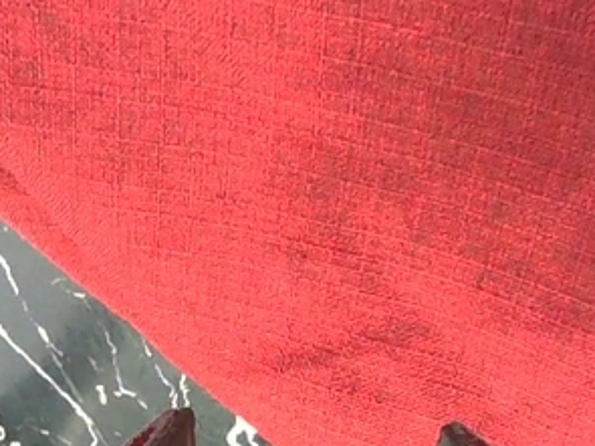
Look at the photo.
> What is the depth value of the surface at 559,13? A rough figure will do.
6 inches
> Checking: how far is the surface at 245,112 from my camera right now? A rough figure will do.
7 inches
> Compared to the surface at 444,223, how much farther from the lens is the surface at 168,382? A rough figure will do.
3 inches
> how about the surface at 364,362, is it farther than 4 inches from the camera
yes
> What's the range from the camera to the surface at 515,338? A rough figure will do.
7 inches
